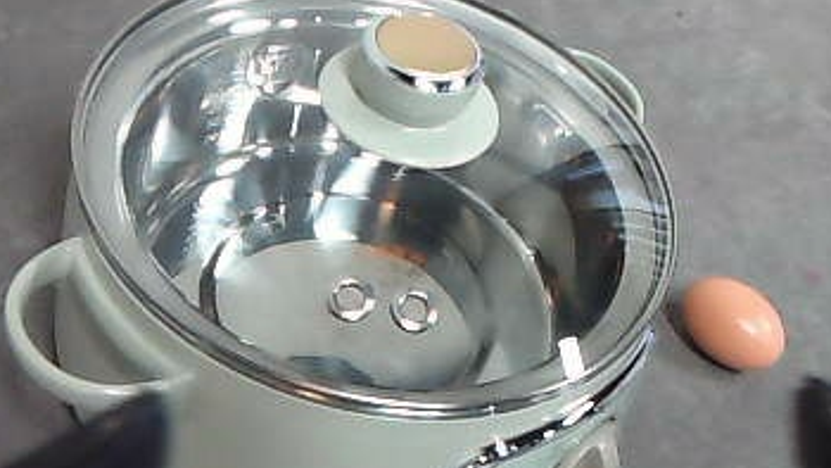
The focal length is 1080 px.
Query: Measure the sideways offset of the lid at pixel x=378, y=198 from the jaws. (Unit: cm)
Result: left: 5.4
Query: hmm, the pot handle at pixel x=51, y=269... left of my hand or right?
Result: left
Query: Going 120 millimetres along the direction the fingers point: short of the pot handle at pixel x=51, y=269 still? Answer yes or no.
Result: yes
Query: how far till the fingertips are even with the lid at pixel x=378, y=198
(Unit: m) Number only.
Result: 0.407
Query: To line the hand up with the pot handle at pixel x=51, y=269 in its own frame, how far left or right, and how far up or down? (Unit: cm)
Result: left: 14.8, down: 8.0
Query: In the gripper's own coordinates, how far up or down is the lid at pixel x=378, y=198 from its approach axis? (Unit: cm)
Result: down: 12.2
